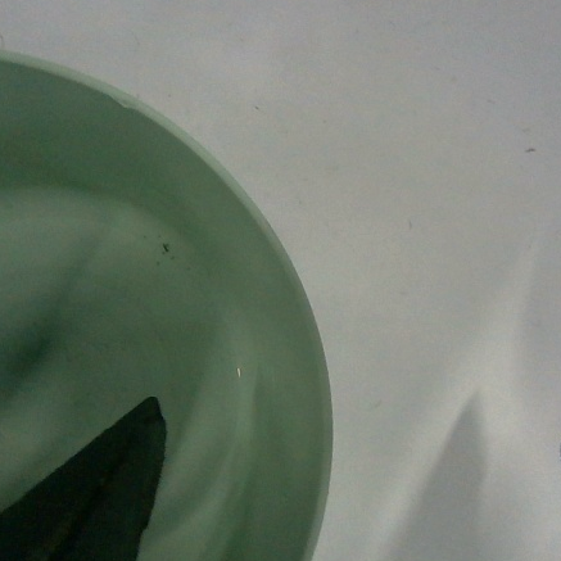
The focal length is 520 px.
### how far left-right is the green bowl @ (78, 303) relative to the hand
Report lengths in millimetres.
Left: 63 millimeters

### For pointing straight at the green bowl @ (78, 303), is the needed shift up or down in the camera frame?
Up

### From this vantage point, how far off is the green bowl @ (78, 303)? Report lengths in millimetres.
Around 119 millimeters

